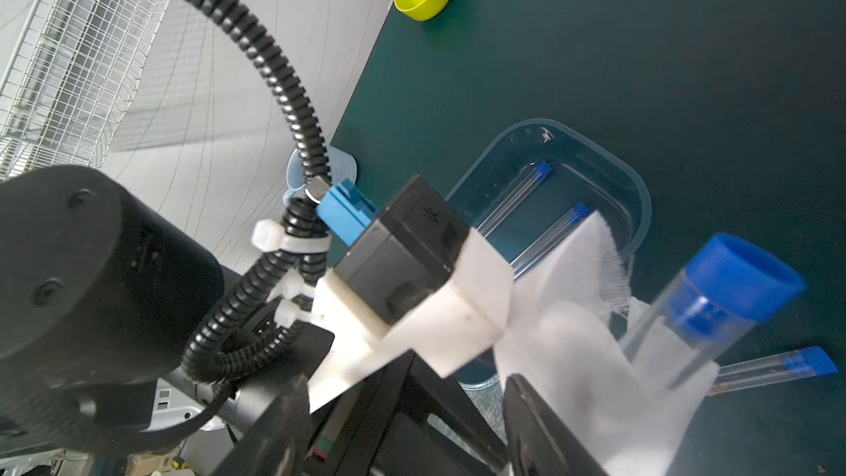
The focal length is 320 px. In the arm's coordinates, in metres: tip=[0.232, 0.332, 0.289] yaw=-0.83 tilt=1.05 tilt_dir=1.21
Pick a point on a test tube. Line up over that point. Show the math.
Test tube: pixel (703, 310)
Going straight down, the gripper lands at: (587, 379)
Offset right in the image ≈ 0.074 m
Offset up in the image ≈ 0.018 m
Image right, in the arm's axes = (cos(yaw), sin(yaw)) = (cos(-0.83), sin(-0.83)) = (0.675, -0.738)
Image up, in the arm's axes = (-sin(yaw), cos(yaw)) = (0.738, 0.675)
Move = offset right × image right + offset up × image up = 0.074 × (0.675, -0.738) + 0.018 × (0.738, 0.675) = (0.063, -0.042) m
Target = tip + move = (0.232, 0.332) + (0.063, -0.042) = (0.295, 0.290) m
Distance to move = √(0.063² + (-0.042)²) = 0.076 m
Lined up to begin with (within 0.02 m)? 0.076 ≥ 0.02, so no
